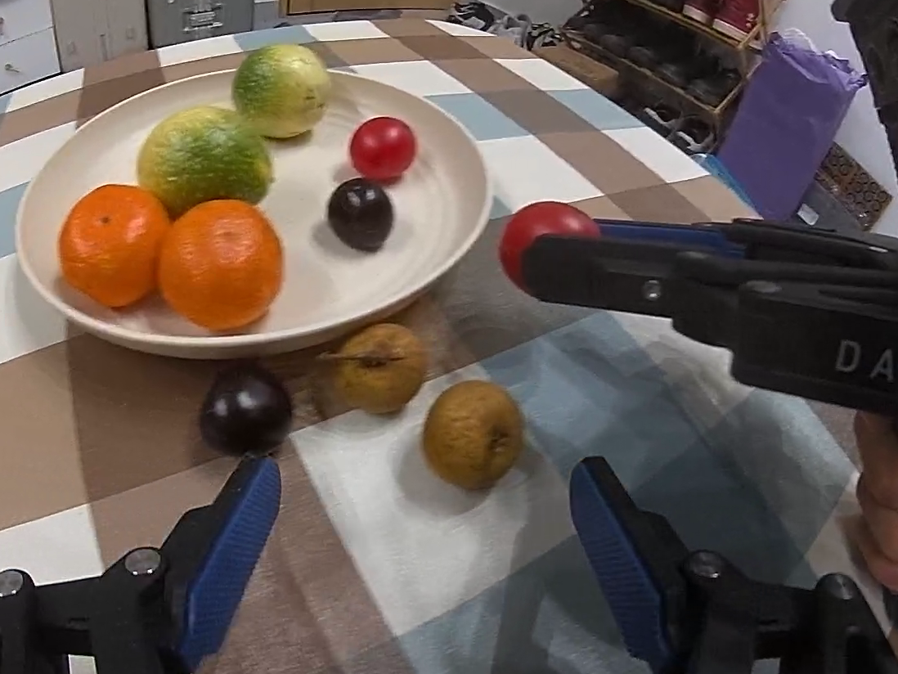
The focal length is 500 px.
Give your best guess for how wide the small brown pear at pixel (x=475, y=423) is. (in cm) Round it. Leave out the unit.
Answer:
3
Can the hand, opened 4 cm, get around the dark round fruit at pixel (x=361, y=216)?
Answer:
yes
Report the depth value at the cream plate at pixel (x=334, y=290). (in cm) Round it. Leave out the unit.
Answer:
18
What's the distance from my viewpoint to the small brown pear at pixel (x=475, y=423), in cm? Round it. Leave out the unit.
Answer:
12
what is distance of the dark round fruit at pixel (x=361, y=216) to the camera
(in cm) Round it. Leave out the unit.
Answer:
18
